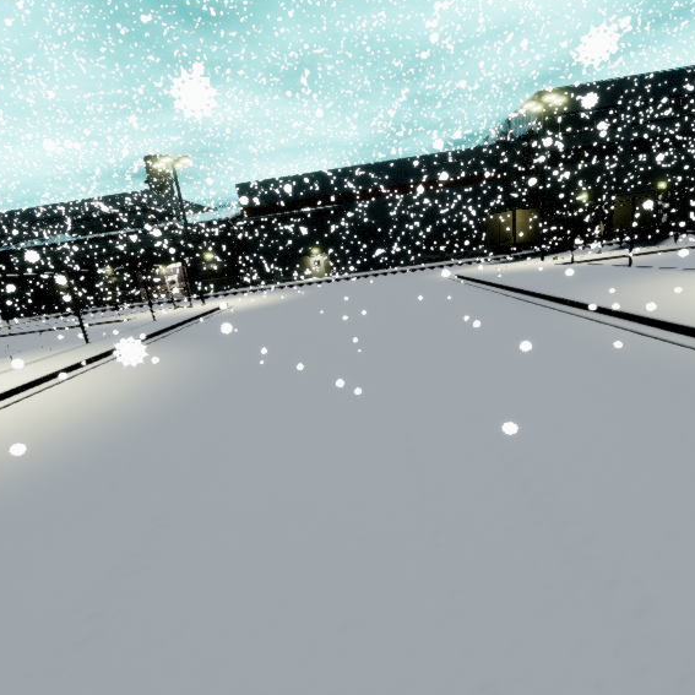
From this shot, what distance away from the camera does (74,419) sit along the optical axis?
7.61 meters

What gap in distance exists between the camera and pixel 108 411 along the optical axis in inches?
309

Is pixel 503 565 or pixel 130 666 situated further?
pixel 503 565

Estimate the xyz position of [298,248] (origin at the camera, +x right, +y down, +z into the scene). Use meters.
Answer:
(-5.56, -11.06, 44.42)

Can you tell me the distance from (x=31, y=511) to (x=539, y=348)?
29.4 feet

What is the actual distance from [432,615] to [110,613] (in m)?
2.45

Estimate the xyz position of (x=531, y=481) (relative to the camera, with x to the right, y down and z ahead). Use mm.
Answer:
(1851, 1355, 3956)

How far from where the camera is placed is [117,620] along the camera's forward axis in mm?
2841

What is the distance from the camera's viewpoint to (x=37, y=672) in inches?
98.8

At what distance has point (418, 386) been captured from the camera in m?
7.07

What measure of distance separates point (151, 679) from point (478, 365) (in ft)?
22.5

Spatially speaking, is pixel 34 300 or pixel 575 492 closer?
pixel 575 492

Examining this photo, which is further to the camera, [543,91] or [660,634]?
[543,91]

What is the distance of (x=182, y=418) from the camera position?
6940mm

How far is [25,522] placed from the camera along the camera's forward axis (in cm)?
427

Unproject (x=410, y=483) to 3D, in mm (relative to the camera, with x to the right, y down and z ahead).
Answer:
(662, 1457, 4144)

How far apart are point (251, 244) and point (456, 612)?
45.2 metres

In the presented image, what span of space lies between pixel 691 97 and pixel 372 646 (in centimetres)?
5690

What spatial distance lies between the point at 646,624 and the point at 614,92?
5218 centimetres

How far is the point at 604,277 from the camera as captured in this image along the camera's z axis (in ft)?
51.4

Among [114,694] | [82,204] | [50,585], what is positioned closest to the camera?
[114,694]

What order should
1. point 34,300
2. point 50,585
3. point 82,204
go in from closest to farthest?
1. point 50,585
2. point 34,300
3. point 82,204

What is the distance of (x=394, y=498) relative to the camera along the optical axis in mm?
3937
